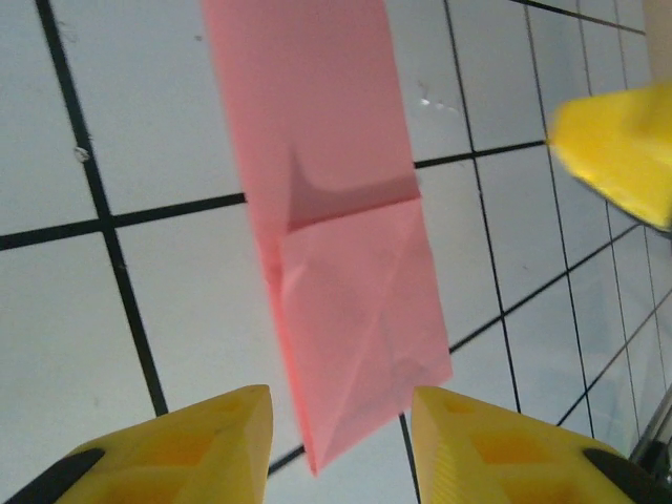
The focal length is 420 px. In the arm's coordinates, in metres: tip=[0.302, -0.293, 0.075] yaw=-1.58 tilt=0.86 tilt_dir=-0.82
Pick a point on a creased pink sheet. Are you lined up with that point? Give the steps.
Creased pink sheet: at (307, 72)
Where the gripper would land, going straight down: (219, 366)
Error right in the image ≈ 0.033 m
Error up in the image ≈ 0.116 m
Image right, in the arm's axes = (cos(yaw), sin(yaw)) = (cos(-1.58), sin(-1.58)) = (-0.009, -1.000)
Image up, in the arm's axes = (-sin(yaw), cos(yaw)) = (1.000, -0.009)
Move = error right · image right + error up · image up = 0.033 · (-0.009, -1.000) + 0.116 · (1.000, -0.009) = (0.116, -0.034) m
Target = tip + move = (0.302, -0.293) + (0.116, -0.034) = (0.418, -0.327) m
Distance to move = √(0.116² + (-0.034)²) = 0.121 m
Lined up (within 0.02 m)? 0.121 ≥ 0.02, so no
